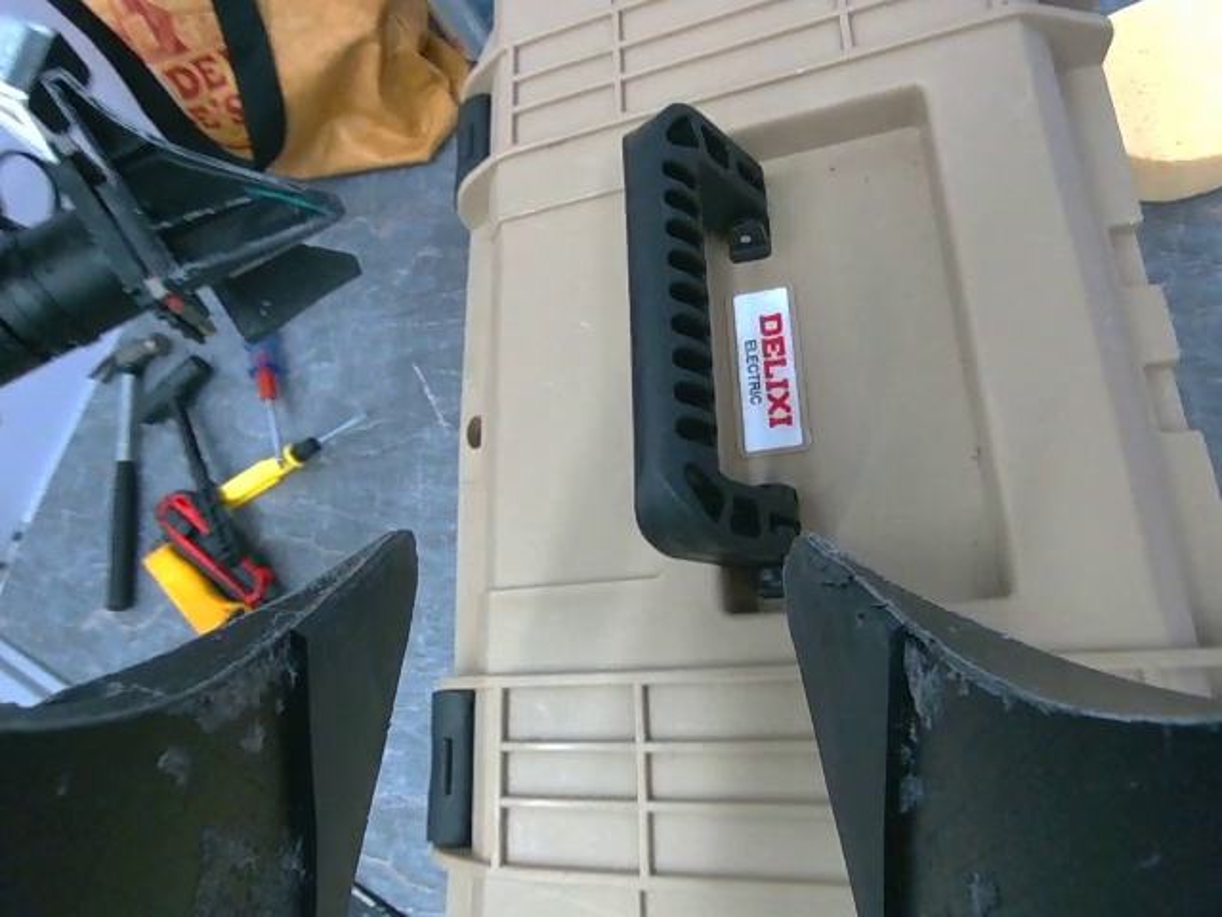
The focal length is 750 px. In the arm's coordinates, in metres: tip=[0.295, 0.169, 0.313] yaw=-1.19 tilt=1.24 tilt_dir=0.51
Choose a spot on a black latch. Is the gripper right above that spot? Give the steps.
Black latch: pixel (451, 782)
Going straight down, the gripper lands at: (696, 605)
Error right in the image ≈ -0.089 m
Error up in the image ≈ -0.052 m
Image right, in the arm's axes = (cos(yaw), sin(yaw)) = (cos(-1.19), sin(-1.19)) = (0.372, -0.928)
Image up, in the arm's axes = (-sin(yaw), cos(yaw)) = (0.928, 0.372)
Move = error right · image right + error up · image up = -0.089 · (0.372, -0.928) + (-0.052) · (0.928, 0.372) = (-0.081, 0.063) m
Goal = tip + move = (0.295, 0.169) + (-0.081, 0.063) = (0.214, 0.232) m
Distance to move = √((-0.081)² + 0.063²) = 0.103 m
Lined up (within 0.02 m)? 0.103 ≥ 0.02, so no
